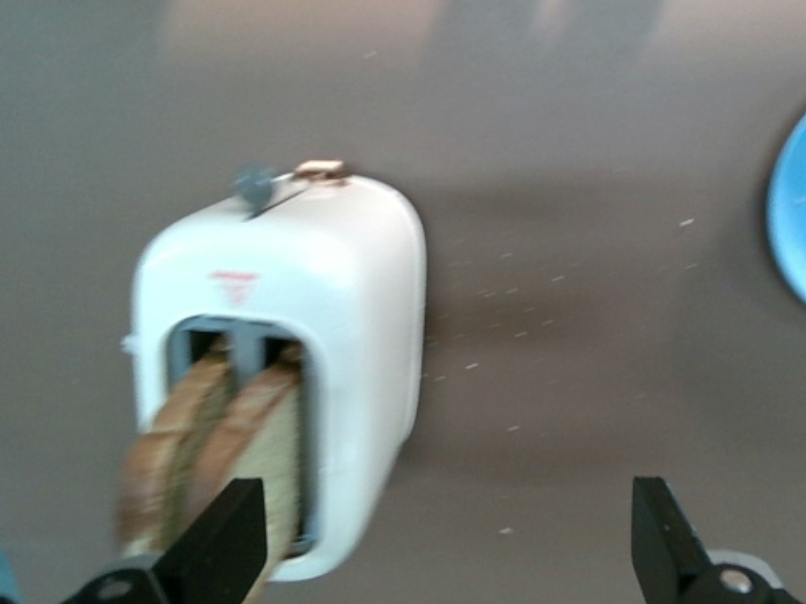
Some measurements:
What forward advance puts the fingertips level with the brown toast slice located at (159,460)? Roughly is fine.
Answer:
12 centimetres
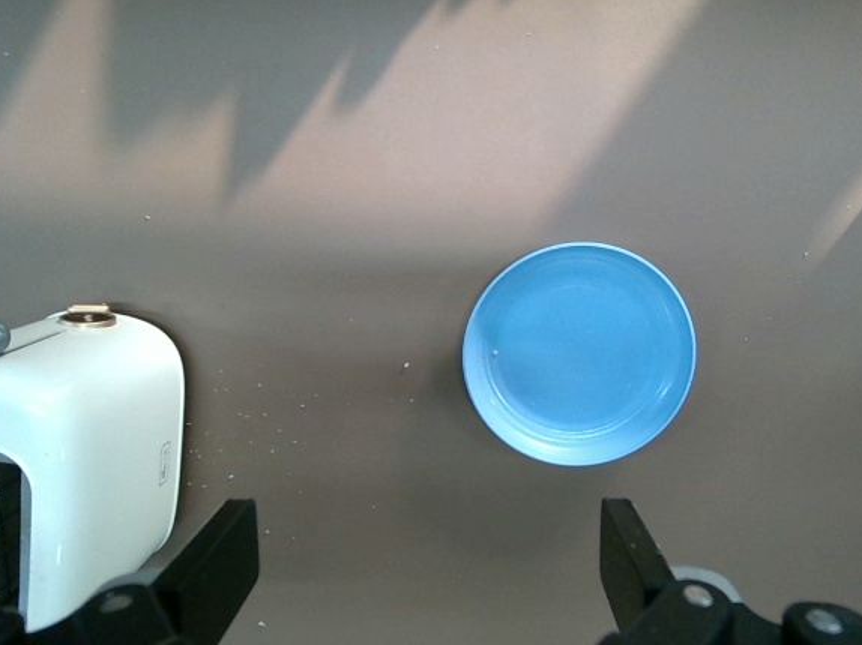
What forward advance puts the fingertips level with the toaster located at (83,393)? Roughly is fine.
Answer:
22 centimetres
